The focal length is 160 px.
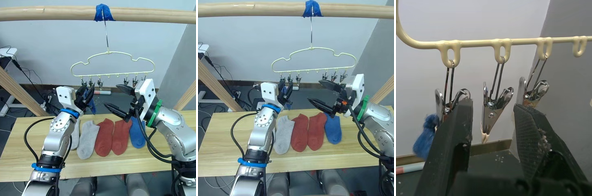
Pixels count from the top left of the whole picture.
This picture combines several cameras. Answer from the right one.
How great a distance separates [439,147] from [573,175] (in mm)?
51

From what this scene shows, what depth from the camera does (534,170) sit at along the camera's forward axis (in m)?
0.070

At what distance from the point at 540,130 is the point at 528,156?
0.013m

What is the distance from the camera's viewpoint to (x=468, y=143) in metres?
0.066

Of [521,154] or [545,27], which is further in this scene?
[545,27]

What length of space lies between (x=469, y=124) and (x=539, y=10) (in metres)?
0.882

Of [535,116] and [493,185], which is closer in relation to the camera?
[493,185]

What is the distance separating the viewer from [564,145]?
70 mm

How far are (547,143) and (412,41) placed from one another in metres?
0.146

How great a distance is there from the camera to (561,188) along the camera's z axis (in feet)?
0.159

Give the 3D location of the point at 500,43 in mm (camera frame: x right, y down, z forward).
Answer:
(7, -61, 182)

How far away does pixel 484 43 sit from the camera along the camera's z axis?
0.173 meters

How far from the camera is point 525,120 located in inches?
3.40

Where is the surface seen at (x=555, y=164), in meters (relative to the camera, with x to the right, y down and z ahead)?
(0.025, 0.027, 0.066)

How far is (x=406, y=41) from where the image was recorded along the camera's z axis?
0.145m

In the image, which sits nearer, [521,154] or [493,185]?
[493,185]

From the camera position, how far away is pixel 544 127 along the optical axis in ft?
0.249
